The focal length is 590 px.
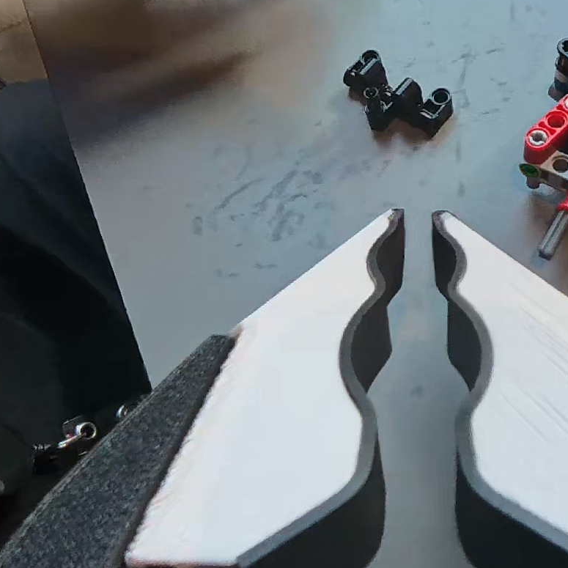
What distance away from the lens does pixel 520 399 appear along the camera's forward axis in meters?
0.078

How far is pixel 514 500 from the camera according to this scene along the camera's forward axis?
65mm

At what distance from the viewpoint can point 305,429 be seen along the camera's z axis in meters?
0.080

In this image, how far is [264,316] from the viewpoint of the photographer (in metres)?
0.103

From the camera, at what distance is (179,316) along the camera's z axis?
20.5 centimetres
